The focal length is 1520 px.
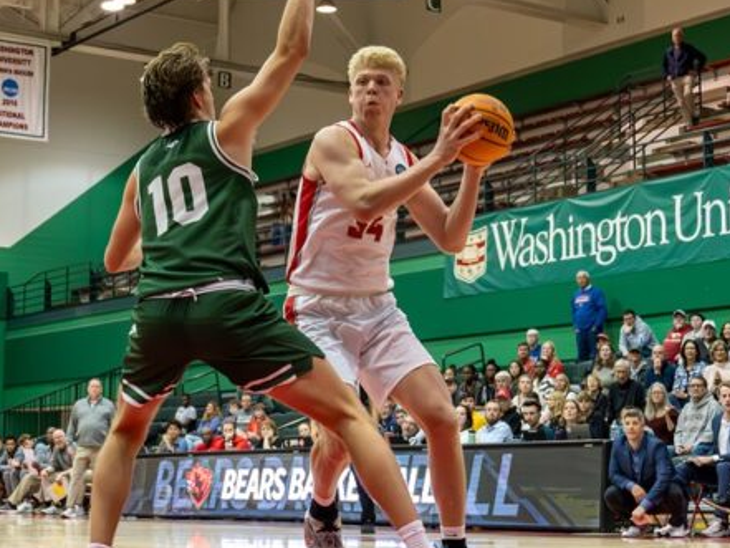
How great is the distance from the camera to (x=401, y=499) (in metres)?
5.04

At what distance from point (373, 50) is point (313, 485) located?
1.72 m

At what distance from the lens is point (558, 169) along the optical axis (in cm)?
2434

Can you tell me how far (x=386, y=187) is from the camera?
16.6 feet

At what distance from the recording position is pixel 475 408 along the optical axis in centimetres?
1794

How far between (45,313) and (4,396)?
2.58 m

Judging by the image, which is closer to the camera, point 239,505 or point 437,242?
point 437,242

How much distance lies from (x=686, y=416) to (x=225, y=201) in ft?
35.2

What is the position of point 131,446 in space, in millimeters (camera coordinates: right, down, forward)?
(-780, 574, 5086)

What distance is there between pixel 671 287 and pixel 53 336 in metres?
15.6

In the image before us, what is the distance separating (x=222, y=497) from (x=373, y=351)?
12.4 m

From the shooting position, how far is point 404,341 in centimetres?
578

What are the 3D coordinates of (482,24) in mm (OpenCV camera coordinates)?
(2129, -4531, 27528)

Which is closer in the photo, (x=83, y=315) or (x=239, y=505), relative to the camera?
(x=239, y=505)

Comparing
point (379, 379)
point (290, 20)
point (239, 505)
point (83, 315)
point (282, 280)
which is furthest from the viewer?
point (83, 315)

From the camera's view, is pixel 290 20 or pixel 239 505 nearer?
pixel 290 20

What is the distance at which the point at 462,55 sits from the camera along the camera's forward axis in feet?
91.5

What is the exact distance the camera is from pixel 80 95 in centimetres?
3426

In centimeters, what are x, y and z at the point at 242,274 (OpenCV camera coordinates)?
(-40, 0, 492)

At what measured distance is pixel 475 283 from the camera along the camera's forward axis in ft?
69.4

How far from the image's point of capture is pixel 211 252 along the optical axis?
16.0 feet

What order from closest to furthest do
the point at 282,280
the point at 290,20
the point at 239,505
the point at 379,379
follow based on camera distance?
1. the point at 290,20
2. the point at 379,379
3. the point at 239,505
4. the point at 282,280

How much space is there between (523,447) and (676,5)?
37.5 ft
